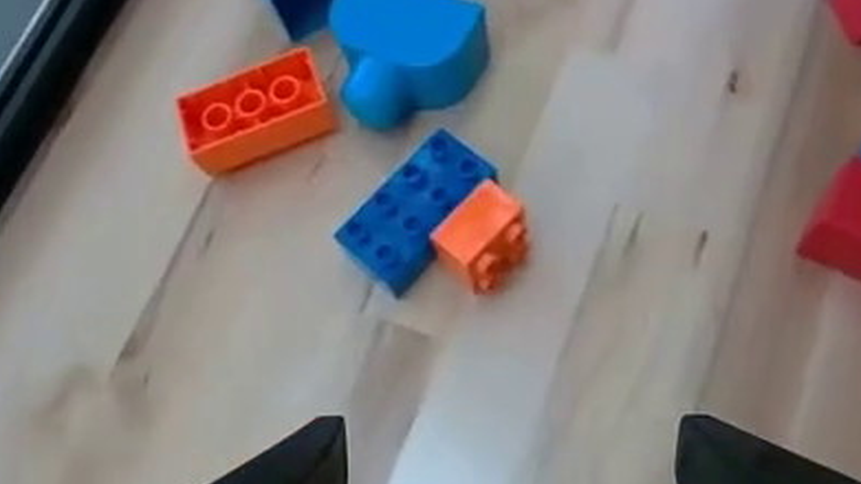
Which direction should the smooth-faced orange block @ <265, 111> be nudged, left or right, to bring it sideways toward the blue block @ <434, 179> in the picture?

right

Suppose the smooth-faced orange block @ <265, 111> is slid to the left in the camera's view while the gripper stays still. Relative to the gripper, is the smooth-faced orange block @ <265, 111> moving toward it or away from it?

away from it

